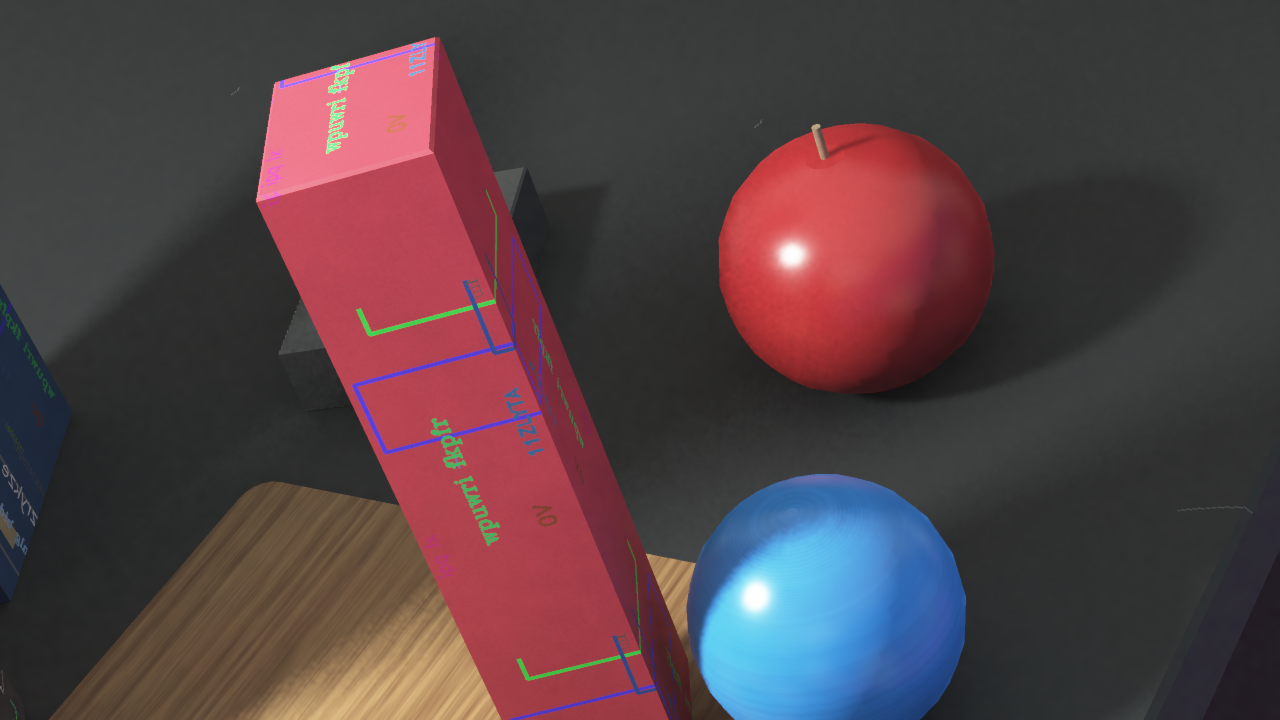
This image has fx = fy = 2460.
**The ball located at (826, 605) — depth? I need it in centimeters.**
55.6

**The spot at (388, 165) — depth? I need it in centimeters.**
48.9

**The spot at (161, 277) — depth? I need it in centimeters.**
86.7

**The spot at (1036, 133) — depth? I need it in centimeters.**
78.0

